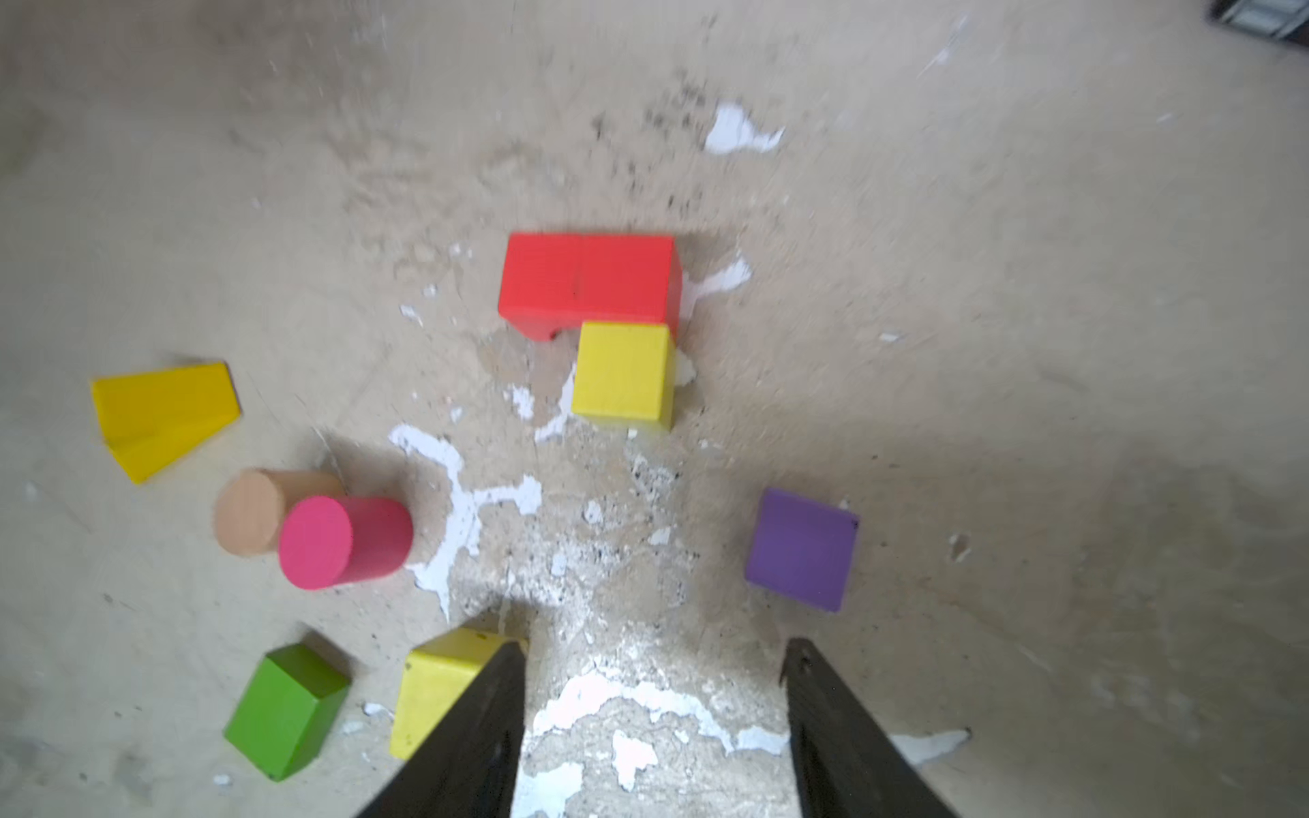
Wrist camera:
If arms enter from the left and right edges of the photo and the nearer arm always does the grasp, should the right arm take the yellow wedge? No
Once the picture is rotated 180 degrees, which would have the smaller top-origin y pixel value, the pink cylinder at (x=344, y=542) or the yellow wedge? The pink cylinder
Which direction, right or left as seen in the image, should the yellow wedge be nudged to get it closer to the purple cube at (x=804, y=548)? Right
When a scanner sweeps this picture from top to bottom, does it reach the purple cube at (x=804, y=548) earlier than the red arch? No
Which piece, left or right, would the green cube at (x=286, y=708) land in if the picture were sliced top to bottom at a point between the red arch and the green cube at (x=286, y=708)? Left
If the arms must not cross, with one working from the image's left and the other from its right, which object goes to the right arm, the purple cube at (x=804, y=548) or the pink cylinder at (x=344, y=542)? The purple cube
